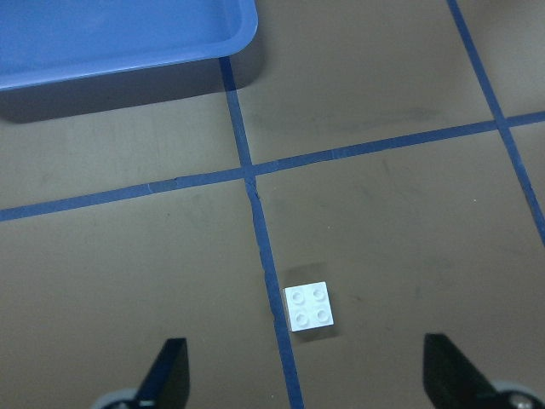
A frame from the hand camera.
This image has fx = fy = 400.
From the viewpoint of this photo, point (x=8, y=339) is 0.298 m away.
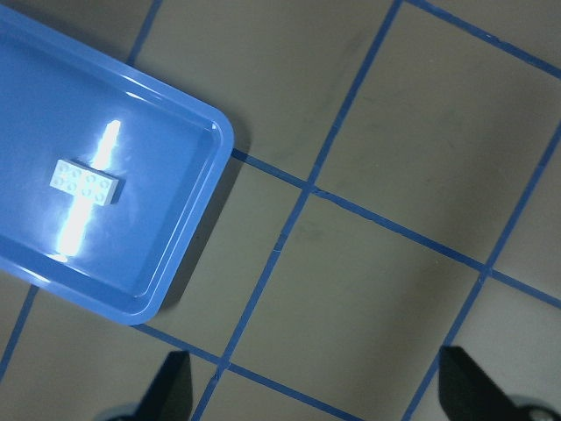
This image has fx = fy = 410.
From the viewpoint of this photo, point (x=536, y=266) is 0.488 m away.
